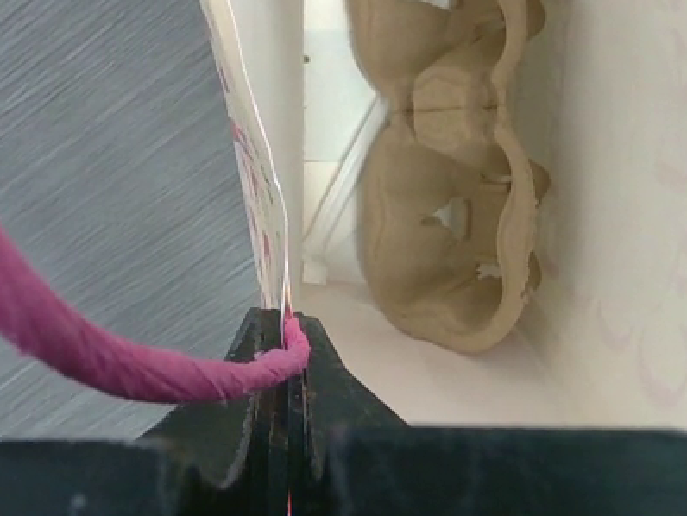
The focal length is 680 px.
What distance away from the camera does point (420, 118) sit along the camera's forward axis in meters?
0.32

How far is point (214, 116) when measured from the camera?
36.4cm

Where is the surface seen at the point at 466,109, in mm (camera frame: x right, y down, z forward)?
(54, -65, 300)

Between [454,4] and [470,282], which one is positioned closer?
[454,4]

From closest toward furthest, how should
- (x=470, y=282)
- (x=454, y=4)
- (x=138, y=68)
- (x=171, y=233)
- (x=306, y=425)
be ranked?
(x=306, y=425) → (x=454, y=4) → (x=470, y=282) → (x=138, y=68) → (x=171, y=233)

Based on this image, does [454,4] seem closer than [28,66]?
Yes

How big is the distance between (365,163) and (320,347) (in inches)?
9.47

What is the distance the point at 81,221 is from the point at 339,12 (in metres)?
0.19

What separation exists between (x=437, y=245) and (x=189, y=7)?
0.18 m

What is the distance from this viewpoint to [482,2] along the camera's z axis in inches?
11.82

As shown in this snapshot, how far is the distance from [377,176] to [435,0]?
87 millimetres

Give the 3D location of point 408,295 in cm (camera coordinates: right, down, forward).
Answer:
(3.2, 1.9, 33.9)

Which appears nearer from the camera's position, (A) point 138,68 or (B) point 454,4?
(B) point 454,4

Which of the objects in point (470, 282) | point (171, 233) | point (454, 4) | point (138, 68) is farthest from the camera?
point (171, 233)

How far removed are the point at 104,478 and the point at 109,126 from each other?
1.194 ft

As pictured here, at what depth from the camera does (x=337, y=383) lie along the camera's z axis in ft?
0.32

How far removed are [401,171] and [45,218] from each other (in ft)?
0.68

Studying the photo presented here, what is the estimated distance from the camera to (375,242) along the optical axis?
0.35 metres

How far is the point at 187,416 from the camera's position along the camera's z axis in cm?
8.5

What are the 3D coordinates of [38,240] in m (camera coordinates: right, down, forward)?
(-0.180, -0.010, 0.388)

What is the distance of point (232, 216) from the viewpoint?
15.04 inches

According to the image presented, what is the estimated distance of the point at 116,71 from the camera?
0.36m

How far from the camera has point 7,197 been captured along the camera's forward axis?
380mm
